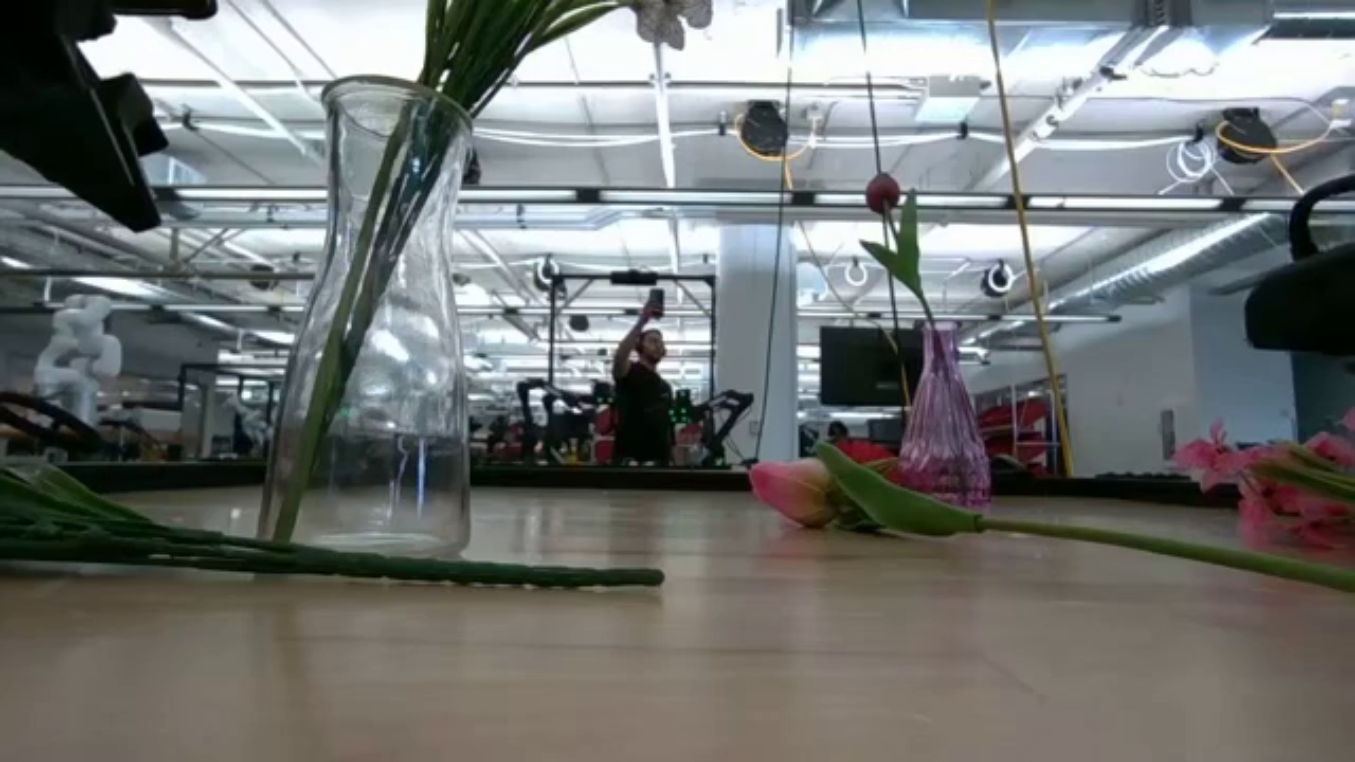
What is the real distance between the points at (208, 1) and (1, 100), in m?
0.109
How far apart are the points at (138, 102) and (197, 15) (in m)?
0.057
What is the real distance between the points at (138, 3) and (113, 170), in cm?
10.8
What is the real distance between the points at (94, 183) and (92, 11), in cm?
11.0
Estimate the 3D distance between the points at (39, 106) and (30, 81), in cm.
0.9
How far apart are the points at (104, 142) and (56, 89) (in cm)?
2.2
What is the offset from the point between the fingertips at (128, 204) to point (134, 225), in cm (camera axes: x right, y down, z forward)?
-0.7, 0.6, 1.2
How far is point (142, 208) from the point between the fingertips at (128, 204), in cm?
1.5
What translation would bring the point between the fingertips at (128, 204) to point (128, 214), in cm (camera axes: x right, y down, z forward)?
-0.9, 0.1, 1.2
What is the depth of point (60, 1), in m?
0.248
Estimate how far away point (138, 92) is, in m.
0.311
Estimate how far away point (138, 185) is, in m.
0.289
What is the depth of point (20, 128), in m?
0.245
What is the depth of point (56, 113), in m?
0.249
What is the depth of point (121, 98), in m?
0.300
